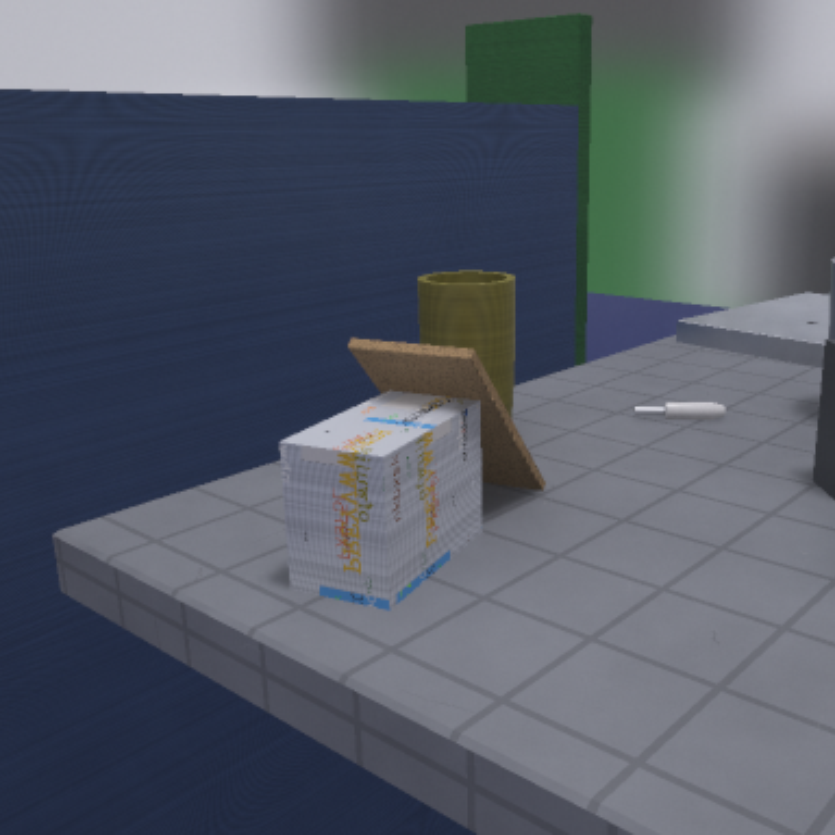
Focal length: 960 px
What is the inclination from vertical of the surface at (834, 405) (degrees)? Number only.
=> 1
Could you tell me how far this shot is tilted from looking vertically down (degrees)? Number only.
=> 74
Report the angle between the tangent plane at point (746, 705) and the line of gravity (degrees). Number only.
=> 90
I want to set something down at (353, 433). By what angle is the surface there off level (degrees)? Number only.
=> 0
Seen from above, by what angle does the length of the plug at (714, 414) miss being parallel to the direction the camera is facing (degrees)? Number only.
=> 81
